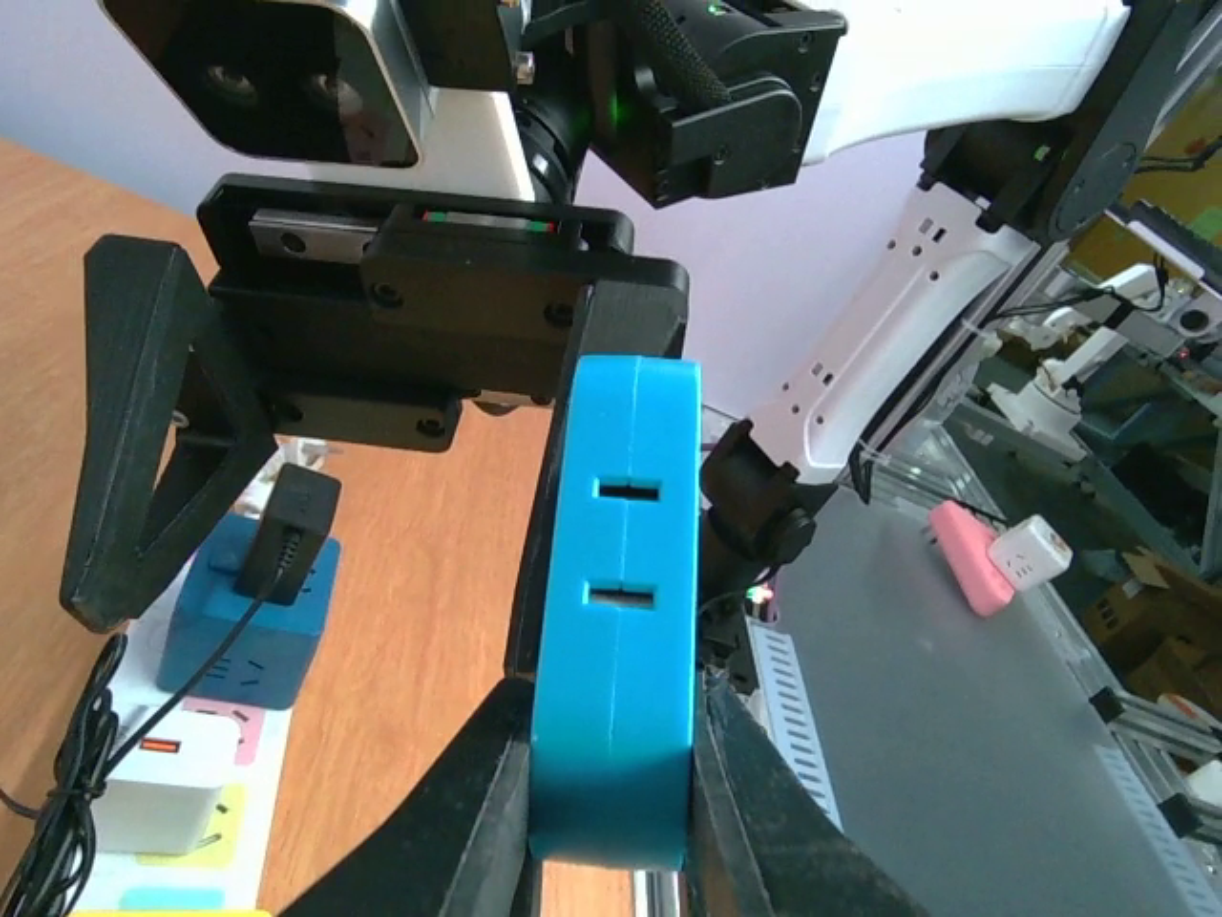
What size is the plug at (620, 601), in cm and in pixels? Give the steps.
True size: about 5.8 cm
Edge pixels: (601, 864), (638, 359)
Apparent size = sqrt((638 - 601)^2 + (864 - 359)^2) = 506 px
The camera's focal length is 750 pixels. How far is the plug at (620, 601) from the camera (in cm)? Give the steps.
Distance from the camera = focal length * true size / apparent size = 750 * 5.8 / 506 = 8.6 cm
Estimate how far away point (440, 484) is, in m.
0.565
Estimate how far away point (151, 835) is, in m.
0.272
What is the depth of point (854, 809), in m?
0.501
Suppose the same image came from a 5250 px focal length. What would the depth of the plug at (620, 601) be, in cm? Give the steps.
Distance from the camera = focal length * true size / apparent size = 5250 * 5.8 / 506 = 60.2 cm
